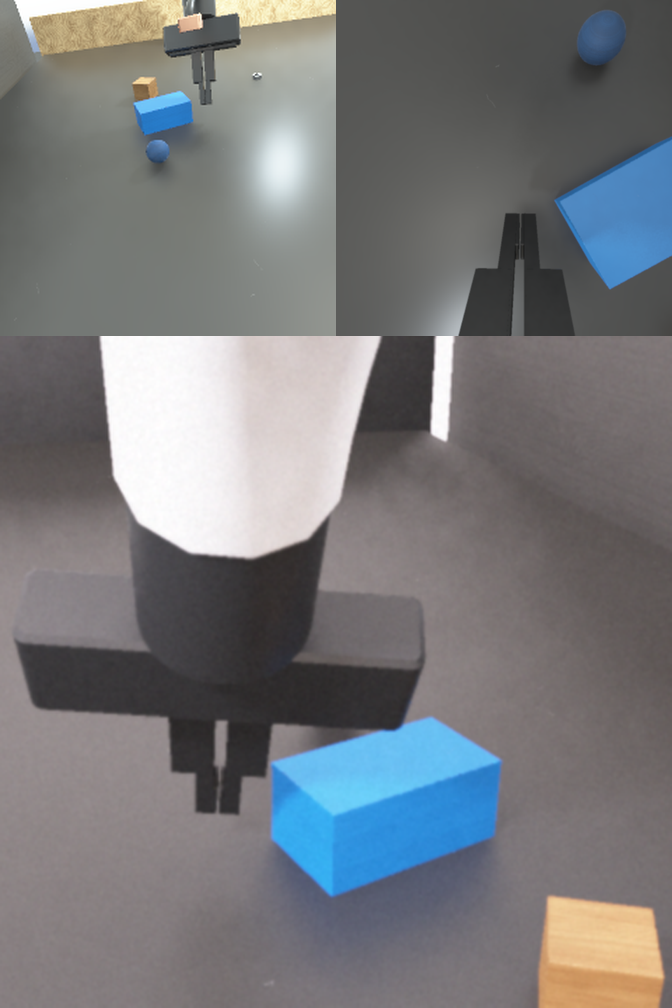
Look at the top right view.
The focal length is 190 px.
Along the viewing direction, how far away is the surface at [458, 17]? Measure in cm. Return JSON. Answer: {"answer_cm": 21.4}
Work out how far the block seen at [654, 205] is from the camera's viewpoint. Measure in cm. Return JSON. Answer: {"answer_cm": 10.9}
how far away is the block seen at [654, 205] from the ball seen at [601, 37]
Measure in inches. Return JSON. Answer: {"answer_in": 5.2}
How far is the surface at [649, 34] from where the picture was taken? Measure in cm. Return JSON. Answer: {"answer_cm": 17.0}
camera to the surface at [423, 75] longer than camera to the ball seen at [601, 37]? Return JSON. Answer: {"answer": true}
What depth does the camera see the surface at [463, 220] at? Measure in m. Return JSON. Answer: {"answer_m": 0.179}
